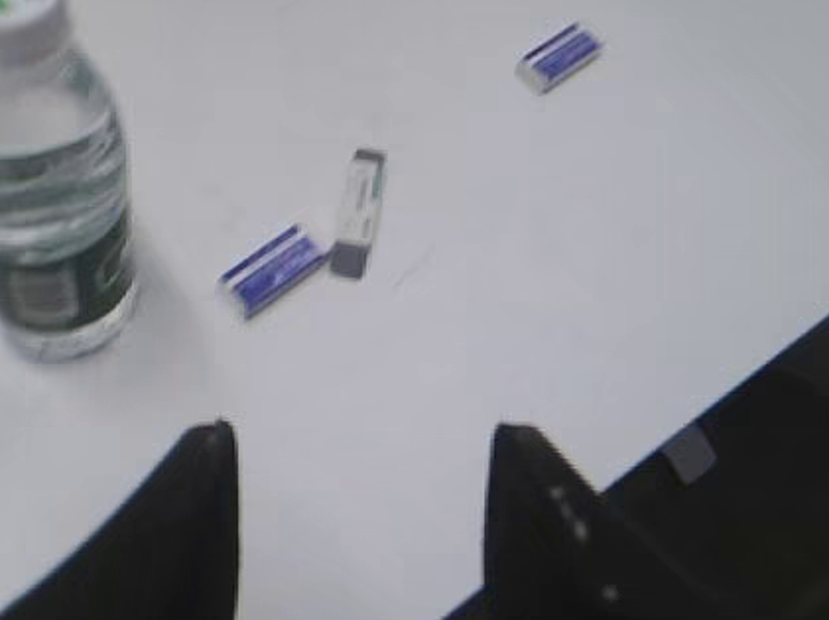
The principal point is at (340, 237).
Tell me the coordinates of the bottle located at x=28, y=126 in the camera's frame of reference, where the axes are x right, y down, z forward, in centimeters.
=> (-9.3, -3.2, 29.0)
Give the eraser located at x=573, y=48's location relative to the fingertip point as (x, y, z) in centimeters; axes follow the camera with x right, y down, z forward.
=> (11.9, -13.3, 39.0)
